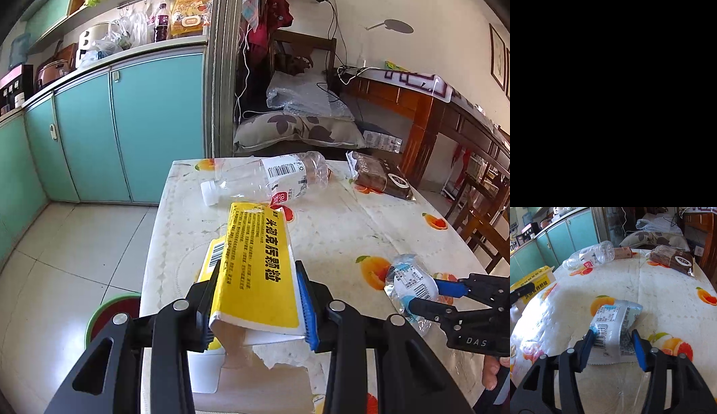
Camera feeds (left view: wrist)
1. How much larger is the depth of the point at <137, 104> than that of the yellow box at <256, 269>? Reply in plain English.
Seen from the camera, the point at <137, 104> lies further off than the yellow box at <256, 269> by about 54.8 cm.
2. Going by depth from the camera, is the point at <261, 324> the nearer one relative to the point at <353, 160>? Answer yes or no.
yes
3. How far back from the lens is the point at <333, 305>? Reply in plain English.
The point at <333, 305> appears at a camera distance of 7.3 cm.
